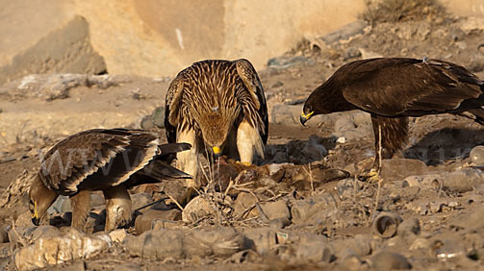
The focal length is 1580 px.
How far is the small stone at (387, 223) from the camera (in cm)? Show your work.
Endpoints: (373, 222), (401, 222)
Actual size ≈ 15.6 cm
Size in the image = 401 − 373 = 28 px
Distance = focal length × actual size / size in the image = 1580 × 15.6 / 28 = 880.3 cm
